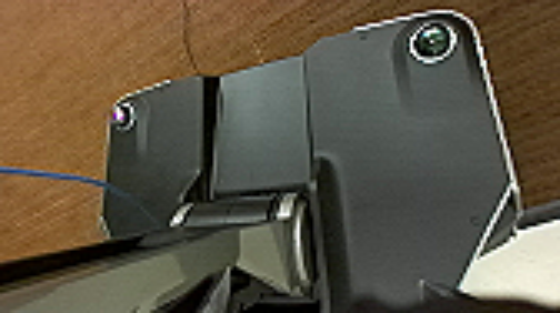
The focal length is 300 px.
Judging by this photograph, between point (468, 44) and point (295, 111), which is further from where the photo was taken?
point (295, 111)

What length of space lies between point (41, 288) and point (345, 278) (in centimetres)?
33.1

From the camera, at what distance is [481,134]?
1.214 feet

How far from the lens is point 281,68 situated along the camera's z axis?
51.7cm

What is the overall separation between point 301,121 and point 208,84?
0.19 metres

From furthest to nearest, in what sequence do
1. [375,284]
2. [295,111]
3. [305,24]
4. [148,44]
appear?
[148,44], [305,24], [295,111], [375,284]

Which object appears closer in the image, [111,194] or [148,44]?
[111,194]

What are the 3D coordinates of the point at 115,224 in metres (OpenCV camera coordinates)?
(-0.304, 0.127, 0.558)

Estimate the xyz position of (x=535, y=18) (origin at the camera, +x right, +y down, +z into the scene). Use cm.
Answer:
(47.0, -25.5, 55.3)

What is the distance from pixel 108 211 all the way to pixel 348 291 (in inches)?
18.01

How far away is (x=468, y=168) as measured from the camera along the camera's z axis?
0.37 metres

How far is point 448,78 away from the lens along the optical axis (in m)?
0.39

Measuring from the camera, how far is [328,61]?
45.9 centimetres

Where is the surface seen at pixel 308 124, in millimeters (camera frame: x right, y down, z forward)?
(46, -51, 482)

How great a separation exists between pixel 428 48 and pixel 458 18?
2.25 inches

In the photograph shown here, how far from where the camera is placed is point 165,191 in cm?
52.3

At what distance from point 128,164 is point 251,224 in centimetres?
36.2

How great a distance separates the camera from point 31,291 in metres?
0.13

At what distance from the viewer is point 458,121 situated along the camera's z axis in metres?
0.38

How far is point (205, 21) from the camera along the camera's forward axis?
0.82 metres

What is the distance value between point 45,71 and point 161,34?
47.7 centimetres

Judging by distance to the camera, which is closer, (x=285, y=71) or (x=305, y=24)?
(x=285, y=71)

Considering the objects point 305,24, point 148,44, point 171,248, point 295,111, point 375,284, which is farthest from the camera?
point 148,44
